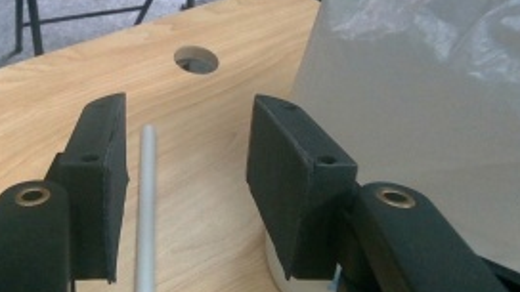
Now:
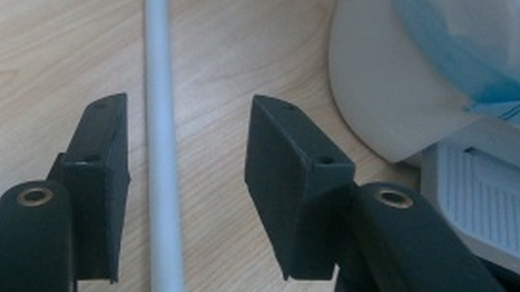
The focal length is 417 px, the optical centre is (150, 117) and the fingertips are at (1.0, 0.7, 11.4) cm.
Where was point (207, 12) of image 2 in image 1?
[183, 196]
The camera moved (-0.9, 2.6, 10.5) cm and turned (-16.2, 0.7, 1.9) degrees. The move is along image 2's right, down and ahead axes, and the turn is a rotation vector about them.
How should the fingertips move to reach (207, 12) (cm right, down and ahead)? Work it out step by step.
Same point in image 1: (183, 196)
Lens distortion: small
Corrected for the turn = (183, 196) rotated by (16.2, -0.7, -1.9) degrees = (178, 76)
Parallax in y = 76 - 12 = 64 px
Pixels from centre = 76 - 117 = -41 px
Depth = (focal length · move down - pixels from centre · move ahead) / parallax = (417 · 2.6 - (-41) · 10.5) / 64 = (1084.2 - (-430.5)) / 64 = 1514.7 / 64 = 23.7 cm
Right of the camera = (x - centre x) · depth / focal length = (207 - 150) · 23.7 / 417 = 3.2 cm
Down from the camera = (y - centre y) · depth / focal length = (12 - 117) · 23.7 / 417 = -6.0 cm
From the fingertips = (right, down, depth) - fingertips = (3.2, -6.0, 23.7) - (1.0, 0.7, 11.4) = (2.2, -6.7, 12.3) cm
Would the fingertips close on that exact spot? no
